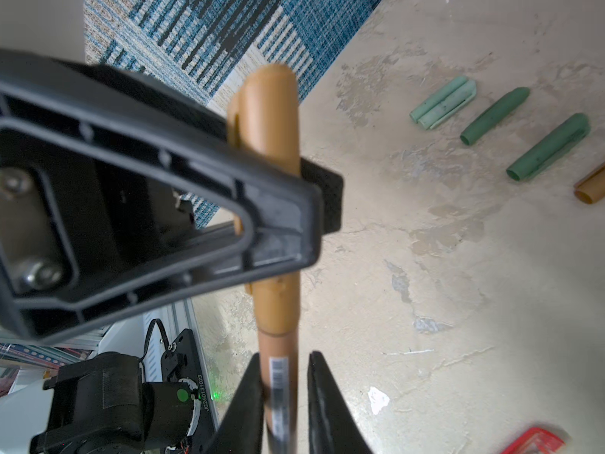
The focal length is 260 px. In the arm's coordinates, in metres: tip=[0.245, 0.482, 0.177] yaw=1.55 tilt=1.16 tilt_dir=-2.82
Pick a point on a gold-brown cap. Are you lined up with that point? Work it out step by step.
Gold-brown cap: pixel (274, 117)
Going straight down, the gripper lands at: (407, 385)
Error right in the picture ≈ 0.043 m (measured in the arm's xy plane; from this camera angle, the point appears left of the landing spot)
Error up in the picture ≈ 0.035 m
Picture right, in the arm's axes = (cos(yaw), sin(yaw)) = (cos(1.55), sin(1.55)) = (0.021, 1.000)
Picture up, in the arm's axes = (-sin(yaw), cos(yaw)) = (-1.000, 0.021)
Move = error right × picture right + error up × picture up = 0.043 × (0.021, 1.000) + 0.035 × (-1.000, 0.021) = (-0.034, 0.044) m
Target = tip + move = (0.245, 0.482) + (-0.034, 0.044) = (0.211, 0.526) m
Length of the move = √((-0.034)² + 0.044²) = 0.056 m
Lined up (within 0.02 m)? 0.056 ≥ 0.02, so no
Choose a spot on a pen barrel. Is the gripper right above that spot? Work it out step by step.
Pen barrel: pixel (278, 354)
Going straight down, the gripper lands at: (407, 385)
Error right in the picture ≈ 0.006 m (measured in the arm's xy plane; from this camera angle, the point appears left of the landing spot)
Error up in the picture ≈ 0.003 m
Picture right, in the arm's axes = (cos(yaw), sin(yaw)) = (cos(1.55), sin(1.55)) = (0.021, 1.000)
Picture up, in the arm's axes = (-sin(yaw), cos(yaw)) = (-1.000, 0.021)
Move = error right × picture right + error up × picture up = 0.006 × (0.021, 1.000) + 0.003 × (-1.000, 0.021) = (-0.003, 0.006) m
Target = tip + move = (0.245, 0.482) + (-0.003, 0.006) = (0.242, 0.488) m
Length of the move = √((-0.003)² + 0.006²) = 0.007 m
Lined up (within 0.02 m)? 0.007 < 0.02, so yes
